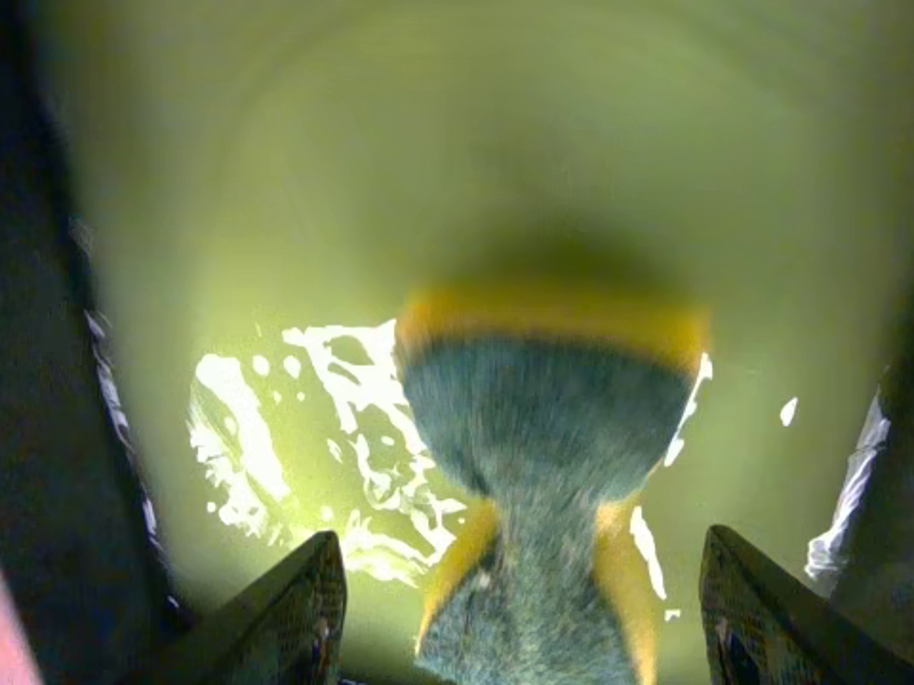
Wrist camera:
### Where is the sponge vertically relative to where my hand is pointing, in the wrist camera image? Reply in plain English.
Looks like 2.6cm up.

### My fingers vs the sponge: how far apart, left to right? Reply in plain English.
0.4cm right.

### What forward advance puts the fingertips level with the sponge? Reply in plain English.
Close to 1.5cm.

